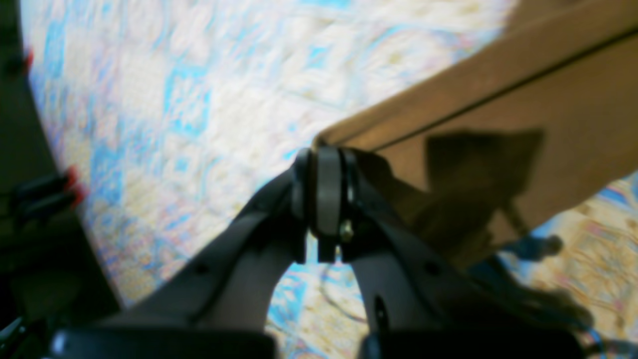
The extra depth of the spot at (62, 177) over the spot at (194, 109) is 195 mm.
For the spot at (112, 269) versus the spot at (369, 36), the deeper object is the spot at (112, 269).
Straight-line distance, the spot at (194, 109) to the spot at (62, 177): 425 mm.
